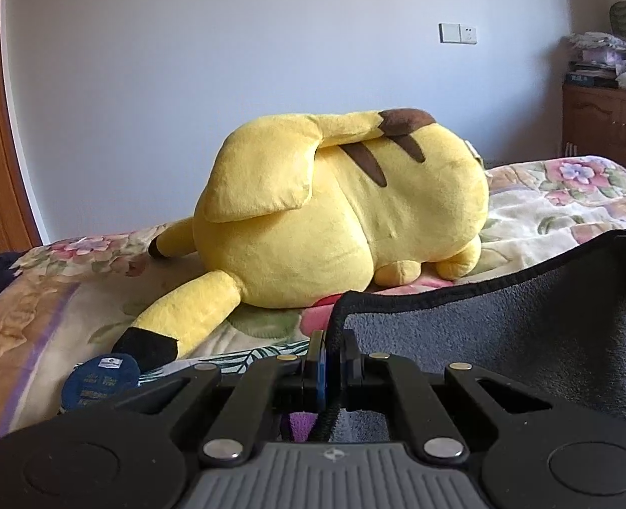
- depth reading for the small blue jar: 9.1 inches
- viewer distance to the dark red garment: no dark red garment in view
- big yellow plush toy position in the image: (333, 216)
